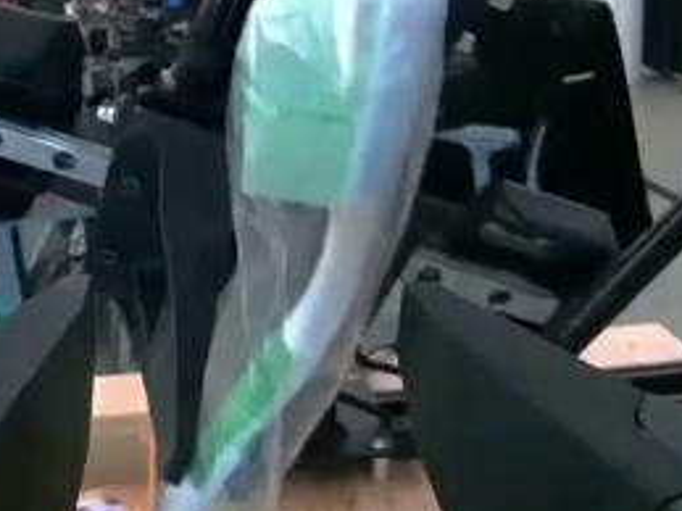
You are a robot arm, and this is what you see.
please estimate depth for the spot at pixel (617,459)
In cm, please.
7.0 centimetres

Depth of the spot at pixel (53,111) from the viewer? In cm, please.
20.8 centimetres

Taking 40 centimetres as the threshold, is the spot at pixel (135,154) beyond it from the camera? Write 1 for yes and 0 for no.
0

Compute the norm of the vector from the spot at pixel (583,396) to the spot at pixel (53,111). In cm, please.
16.6 centimetres

